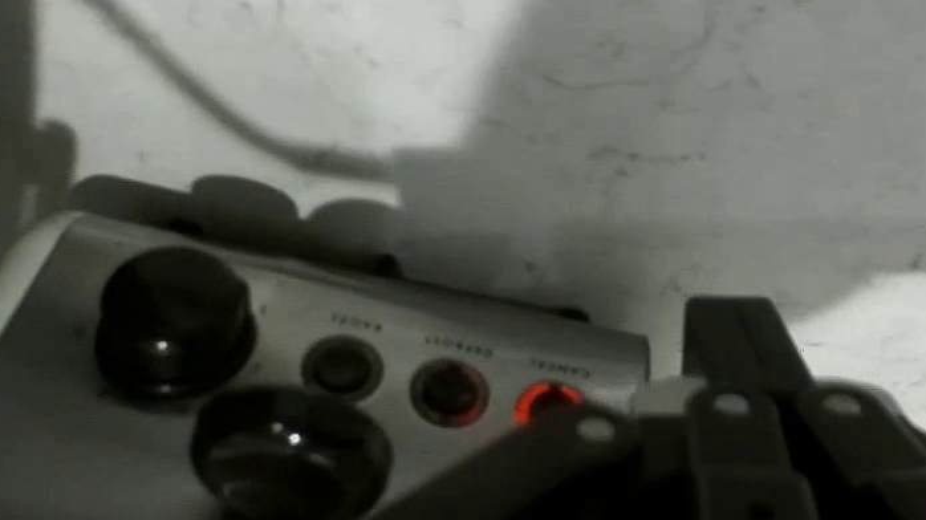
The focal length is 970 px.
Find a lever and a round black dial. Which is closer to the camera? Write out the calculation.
Lever: at (291, 462), depth: about 15.5 cm
Round black dial: at (173, 315), depth: about 18.2 cm
Compare the depths: 15.5 < 18.2
Closer to the camera: lever
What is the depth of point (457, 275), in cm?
24.8
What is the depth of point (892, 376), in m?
0.259
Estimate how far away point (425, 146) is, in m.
0.216
